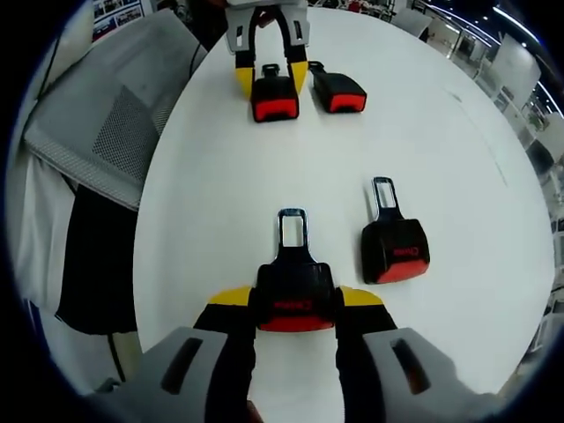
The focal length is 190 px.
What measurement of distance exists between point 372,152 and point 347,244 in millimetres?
107

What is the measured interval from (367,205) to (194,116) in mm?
237

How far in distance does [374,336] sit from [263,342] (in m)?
0.09

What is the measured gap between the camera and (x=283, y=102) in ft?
0.56

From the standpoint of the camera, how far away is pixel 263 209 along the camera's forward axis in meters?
0.15

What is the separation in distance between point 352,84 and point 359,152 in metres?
0.10

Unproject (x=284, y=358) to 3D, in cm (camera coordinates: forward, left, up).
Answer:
(10.6, 0.2, -10.7)

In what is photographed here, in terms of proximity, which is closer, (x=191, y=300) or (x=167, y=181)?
(x=191, y=300)

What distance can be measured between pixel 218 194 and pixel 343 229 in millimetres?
112

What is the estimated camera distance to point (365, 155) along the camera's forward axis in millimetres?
176

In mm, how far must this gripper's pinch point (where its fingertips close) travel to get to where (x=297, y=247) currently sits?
37

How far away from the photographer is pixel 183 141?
0.19 metres

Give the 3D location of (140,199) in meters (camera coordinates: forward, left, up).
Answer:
(0.162, 0.164, 0.014)

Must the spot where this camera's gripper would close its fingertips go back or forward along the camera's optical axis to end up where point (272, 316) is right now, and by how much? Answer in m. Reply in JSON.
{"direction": "back", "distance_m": 0.027}

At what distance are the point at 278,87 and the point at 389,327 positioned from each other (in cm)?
22.5

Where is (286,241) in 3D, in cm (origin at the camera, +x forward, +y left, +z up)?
(14.2, 0.0, -2.2)

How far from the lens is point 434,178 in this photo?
167 mm

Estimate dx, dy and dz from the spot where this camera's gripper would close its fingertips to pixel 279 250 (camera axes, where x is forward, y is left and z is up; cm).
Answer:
(0.9, 0.9, 3.3)

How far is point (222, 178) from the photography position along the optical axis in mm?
166

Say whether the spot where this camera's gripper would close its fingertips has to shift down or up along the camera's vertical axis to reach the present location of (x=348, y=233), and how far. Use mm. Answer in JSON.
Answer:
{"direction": "up", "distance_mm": 44}

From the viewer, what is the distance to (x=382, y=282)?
115mm

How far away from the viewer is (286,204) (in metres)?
0.15

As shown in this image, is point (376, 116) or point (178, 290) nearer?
point (178, 290)

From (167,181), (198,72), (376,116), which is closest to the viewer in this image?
(167,181)

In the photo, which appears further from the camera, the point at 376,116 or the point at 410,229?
the point at 376,116

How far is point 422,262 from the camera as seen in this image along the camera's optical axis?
4.29 inches

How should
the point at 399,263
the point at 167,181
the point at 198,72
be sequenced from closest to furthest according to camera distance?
the point at 399,263 → the point at 167,181 → the point at 198,72
